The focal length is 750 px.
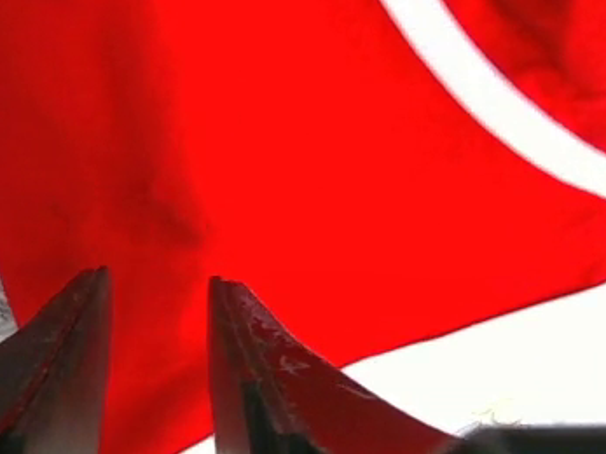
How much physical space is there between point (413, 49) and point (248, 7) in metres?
0.04

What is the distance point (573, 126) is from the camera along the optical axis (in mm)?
177

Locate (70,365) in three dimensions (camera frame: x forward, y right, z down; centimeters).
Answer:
(9.5, -3.0, 1.8)

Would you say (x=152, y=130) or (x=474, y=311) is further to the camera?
(x=474, y=311)

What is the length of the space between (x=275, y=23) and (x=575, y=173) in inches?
3.07

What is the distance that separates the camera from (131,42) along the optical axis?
14.1cm

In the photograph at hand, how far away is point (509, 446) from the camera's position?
3.5 centimetres

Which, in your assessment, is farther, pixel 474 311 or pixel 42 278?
pixel 474 311

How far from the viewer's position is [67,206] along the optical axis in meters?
0.15

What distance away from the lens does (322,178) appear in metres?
0.17

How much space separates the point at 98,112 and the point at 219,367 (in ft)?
0.19

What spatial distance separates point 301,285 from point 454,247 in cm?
3.7

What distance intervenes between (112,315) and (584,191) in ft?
0.37

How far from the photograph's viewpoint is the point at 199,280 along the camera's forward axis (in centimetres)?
16.6

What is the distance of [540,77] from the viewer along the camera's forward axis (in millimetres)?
170

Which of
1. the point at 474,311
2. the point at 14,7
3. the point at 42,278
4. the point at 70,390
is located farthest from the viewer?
the point at 474,311

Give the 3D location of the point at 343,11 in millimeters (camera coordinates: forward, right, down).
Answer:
(157, 8, -44)

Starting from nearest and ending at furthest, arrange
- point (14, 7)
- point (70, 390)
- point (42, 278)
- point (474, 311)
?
point (70, 390) < point (14, 7) < point (42, 278) < point (474, 311)

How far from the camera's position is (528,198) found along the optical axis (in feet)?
0.60

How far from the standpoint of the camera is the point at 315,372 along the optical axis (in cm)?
9.6

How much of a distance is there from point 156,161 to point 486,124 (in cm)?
7.3

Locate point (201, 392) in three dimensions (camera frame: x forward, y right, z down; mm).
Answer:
(174, -24, 38)

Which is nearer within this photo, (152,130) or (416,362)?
(152,130)
